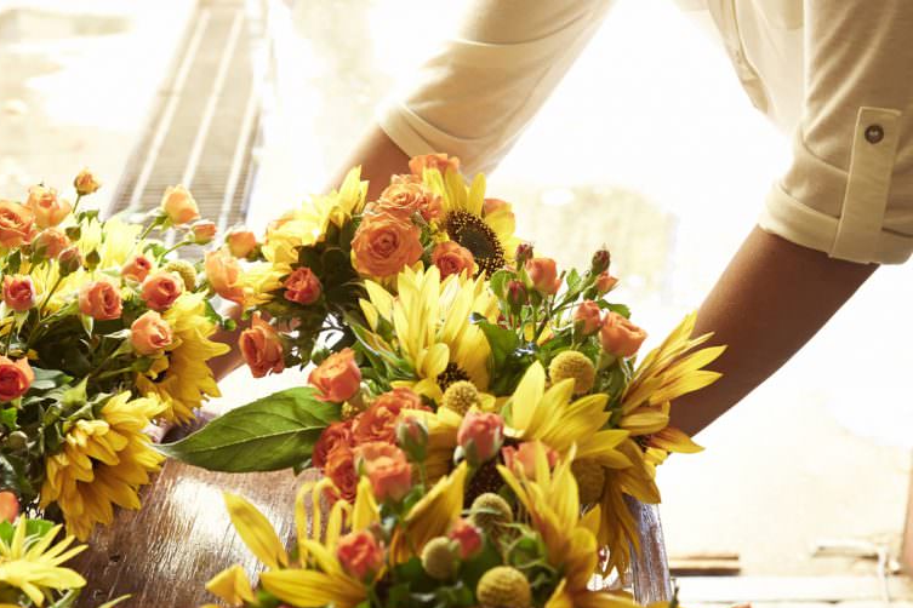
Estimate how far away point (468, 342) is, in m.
2.060
